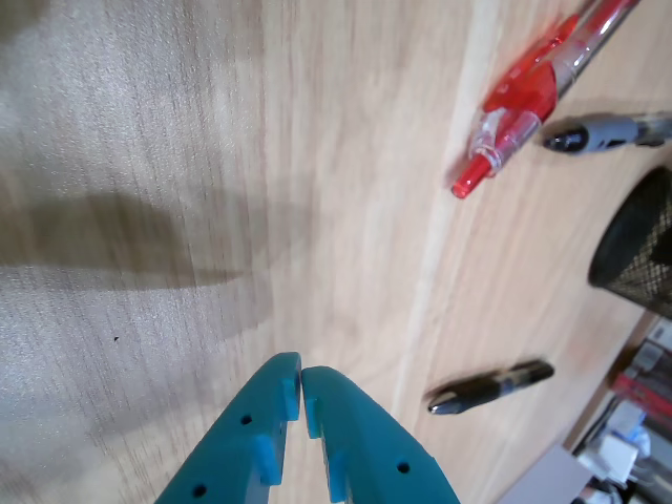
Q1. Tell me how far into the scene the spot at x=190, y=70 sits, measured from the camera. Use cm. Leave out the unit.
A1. 10.4

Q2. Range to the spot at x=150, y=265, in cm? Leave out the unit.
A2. 12.4

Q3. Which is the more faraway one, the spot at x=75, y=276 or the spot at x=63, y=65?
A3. spot at x=75, y=276

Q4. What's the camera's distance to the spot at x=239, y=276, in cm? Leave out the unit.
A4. 14.3

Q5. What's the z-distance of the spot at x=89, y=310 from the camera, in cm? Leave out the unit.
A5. 12.1

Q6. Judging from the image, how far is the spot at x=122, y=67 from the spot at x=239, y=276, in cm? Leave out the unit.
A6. 7.6

